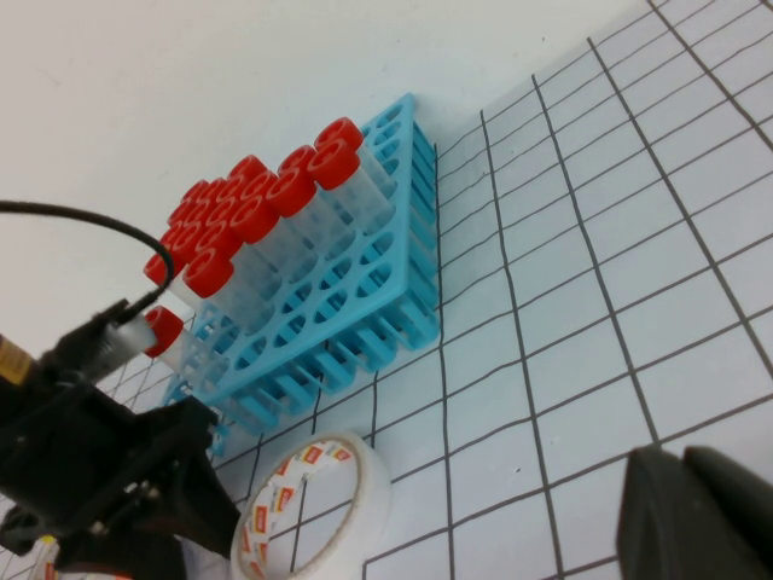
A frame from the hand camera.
Suppose a pointer is wrongly resting on the white tape roll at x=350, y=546 instead of the red cap at x=210, y=271. To fix it, should it slide left or right in the picture?
Left

Would moving the gripper rightward in the image take it from the white tape roll toward the red cap at x=210, y=271?
No

Does a band rising from the image's bottom edge touch the red cap at x=210, y=271 before it touches the white tape roll?
No

Discarding the one that sits lower in the picture, which of the red cap at x=210, y=271 or the white tape roll is kept?
The red cap

